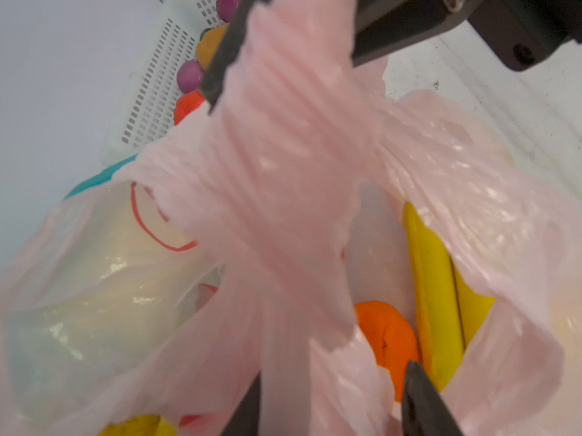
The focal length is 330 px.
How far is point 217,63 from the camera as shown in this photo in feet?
0.23

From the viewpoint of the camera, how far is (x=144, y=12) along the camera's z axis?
22.76 inches

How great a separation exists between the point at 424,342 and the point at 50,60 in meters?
0.53

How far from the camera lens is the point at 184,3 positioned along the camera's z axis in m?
0.59

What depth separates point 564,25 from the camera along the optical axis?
7.6 cm

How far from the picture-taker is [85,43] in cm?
49.7

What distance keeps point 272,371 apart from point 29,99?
50.1 cm

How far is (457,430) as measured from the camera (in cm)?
6.7

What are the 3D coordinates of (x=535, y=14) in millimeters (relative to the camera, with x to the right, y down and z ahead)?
(67, -53, 79)

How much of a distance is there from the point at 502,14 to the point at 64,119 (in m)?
0.52

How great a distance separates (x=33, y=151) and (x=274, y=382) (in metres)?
0.48

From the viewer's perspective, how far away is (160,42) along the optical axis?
0.56m

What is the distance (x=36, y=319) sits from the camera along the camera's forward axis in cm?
11.8

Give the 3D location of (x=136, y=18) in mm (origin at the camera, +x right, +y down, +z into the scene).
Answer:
(-243, -302, 564)

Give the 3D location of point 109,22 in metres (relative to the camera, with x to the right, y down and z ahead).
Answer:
(-0.264, -0.274, 0.528)

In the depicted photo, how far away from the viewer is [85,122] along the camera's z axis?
490mm

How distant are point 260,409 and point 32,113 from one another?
1.621 ft
